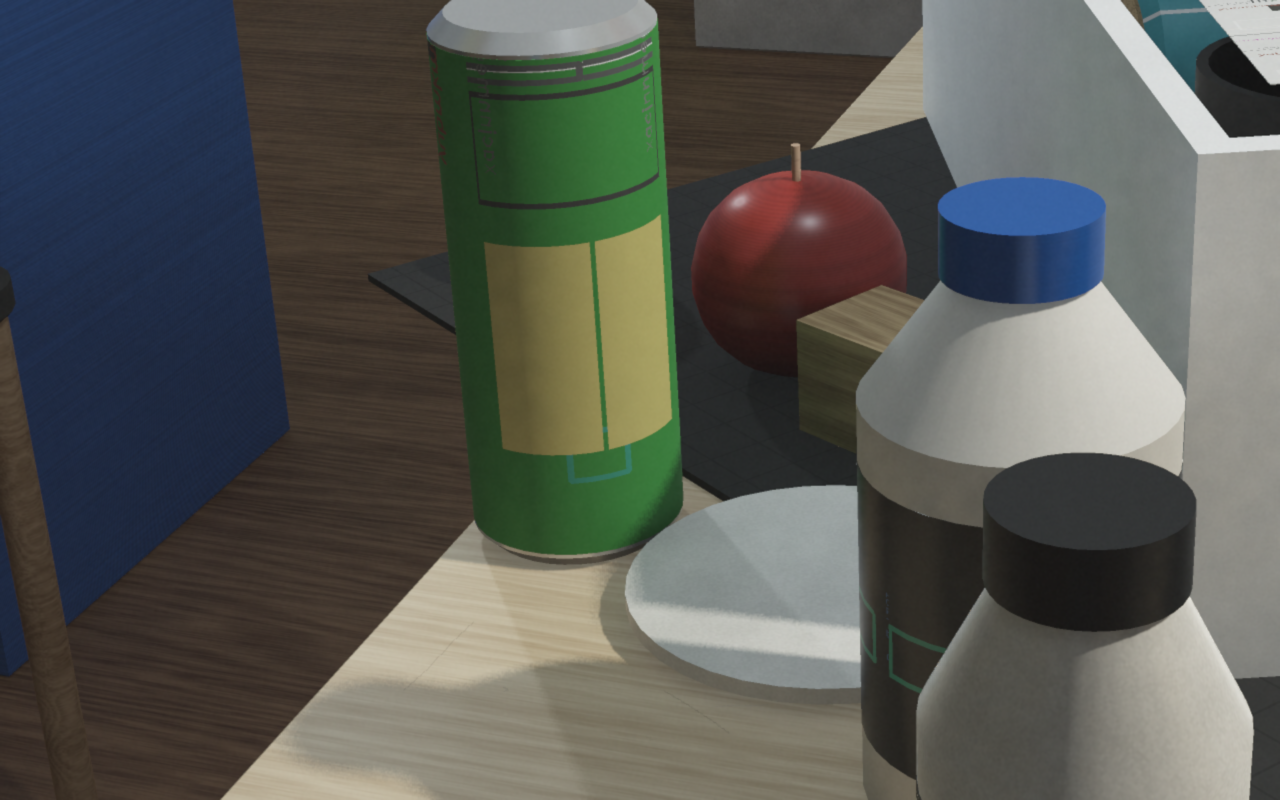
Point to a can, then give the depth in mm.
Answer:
(560,271), 529 mm

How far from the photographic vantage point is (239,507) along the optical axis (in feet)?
7.08

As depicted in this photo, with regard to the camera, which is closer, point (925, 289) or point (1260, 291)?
point (1260, 291)

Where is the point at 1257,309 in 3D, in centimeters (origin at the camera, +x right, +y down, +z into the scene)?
(12.3, -1.8, 46.3)

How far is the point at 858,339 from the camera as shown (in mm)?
594

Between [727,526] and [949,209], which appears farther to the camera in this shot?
[727,526]

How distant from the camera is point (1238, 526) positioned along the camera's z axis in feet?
1.59

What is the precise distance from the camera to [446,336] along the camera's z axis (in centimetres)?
249.5

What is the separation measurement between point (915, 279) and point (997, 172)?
1.66 inches

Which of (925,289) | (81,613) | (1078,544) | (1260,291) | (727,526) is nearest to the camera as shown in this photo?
(1078,544)

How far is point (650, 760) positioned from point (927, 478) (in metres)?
0.11

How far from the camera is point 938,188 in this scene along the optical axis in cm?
78.4

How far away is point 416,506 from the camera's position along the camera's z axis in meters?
2.14

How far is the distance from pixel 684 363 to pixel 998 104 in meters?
0.12

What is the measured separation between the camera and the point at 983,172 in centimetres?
72.3

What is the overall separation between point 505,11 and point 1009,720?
0.25 m

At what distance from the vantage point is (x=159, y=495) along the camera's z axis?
2083 mm

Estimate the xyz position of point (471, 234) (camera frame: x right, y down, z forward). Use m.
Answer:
(-0.039, -0.038, 0.534)
